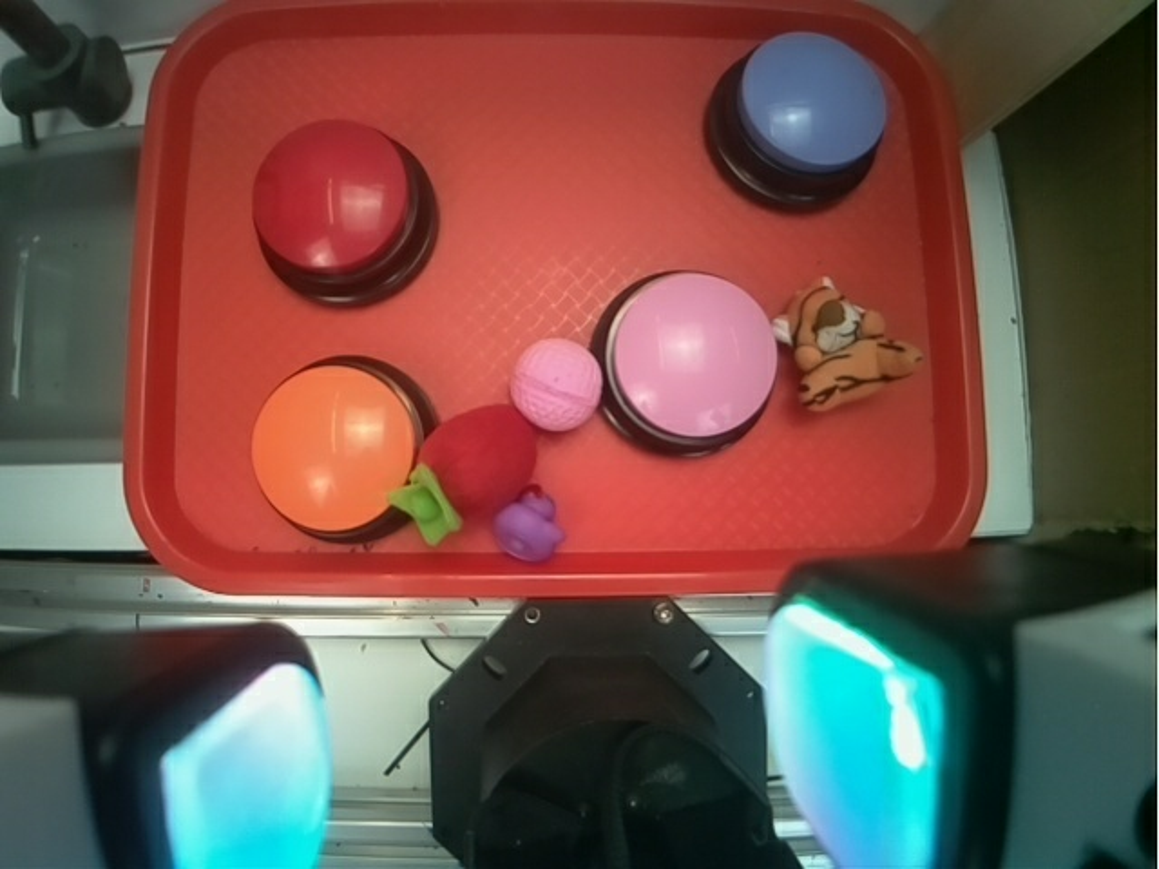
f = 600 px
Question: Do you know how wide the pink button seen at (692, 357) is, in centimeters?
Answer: I'd say 7.3 centimeters.

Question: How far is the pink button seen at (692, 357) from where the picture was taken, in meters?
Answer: It's roughly 0.255 meters from the lens.

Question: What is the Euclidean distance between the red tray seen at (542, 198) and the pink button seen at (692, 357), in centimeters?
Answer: 11.5 centimeters or so.

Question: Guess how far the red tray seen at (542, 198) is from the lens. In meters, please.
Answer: Roughly 0.296 meters.

